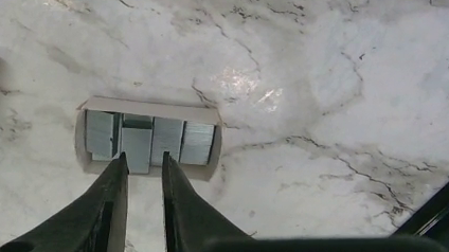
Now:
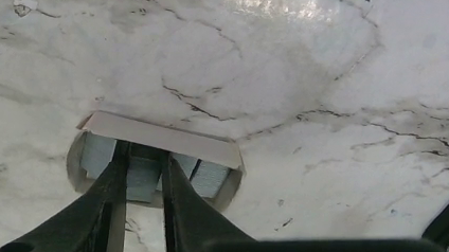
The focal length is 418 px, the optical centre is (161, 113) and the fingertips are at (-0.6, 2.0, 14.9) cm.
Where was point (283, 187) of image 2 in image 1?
[258, 200]
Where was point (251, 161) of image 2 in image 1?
[239, 170]
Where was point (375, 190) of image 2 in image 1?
[328, 219]
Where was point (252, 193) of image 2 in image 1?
[231, 200]
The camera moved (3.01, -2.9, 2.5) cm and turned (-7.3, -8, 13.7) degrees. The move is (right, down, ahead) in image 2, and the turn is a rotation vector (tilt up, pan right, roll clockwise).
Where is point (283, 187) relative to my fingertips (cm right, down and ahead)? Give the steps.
Match in image 1: (258, 200)
Lens distortion: small
Without the rotation = (258, 200) rotated by (7.3, 8, -13.7) degrees = (332, 116)
Disparity in y = 116 - 187 = -71 px
Pixels from centre = 116 - 113 = 3 px
Depth = (focal length * move down - pixels from centre * move ahead) / disparity = (418 * (-2.9) - 3 * 2.5) / (-71) = (-1212.2 - 7.5) / (-71) = -1219.7 / (-71) = 17.2 cm
Right of the camera = (x - centre x) * depth / focal length = (283 - 161) * 17.2 / 418 = 5.0 cm
Down from the camera = (y - centre y) * depth / focal length = (187 - 113) * 17.2 / 418 = 3.0 cm
From the fingertips = (right, down, depth) - fingertips = (5.0, 3.0, 17.2) - (-0.6, 2.0, 14.9) = (5.6, 1.0, 2.3) cm
Between the fingers? no
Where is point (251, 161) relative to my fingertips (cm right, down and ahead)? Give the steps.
Match in image 1: (239, 170)
Lens distortion: small
Without the rotation = (239, 170) rotated by (7.3, 8, -13.7) degrees = (306, 90)
Disparity in y = 90 - 161 = -71 px
Pixels from centre = 90 - 113 = -23 px
Depth = (focal length * move down - pixels from centre * move ahead) / disparity = (418 * (-2.9) - (-23) * 2.5) / (-71) = (-1212.2 - (-57.5)) / (-71) = -1154.7 / (-71) = 16.3 cm
Right of the camera = (x - centre x) * depth / focal length = (251 - 161) * 16.3 / 418 = 3.5 cm
Down from the camera = (y - centre y) * depth / focal length = (161 - 113) * 16.3 / 418 = 1.9 cm
From the fingertips = (right, down, depth) - fingertips = (3.5, 1.9, 16.3) - (-0.6, 2.0, 14.9) = (4.1, -0.1, 1.4) cm
Between the fingers? maybe
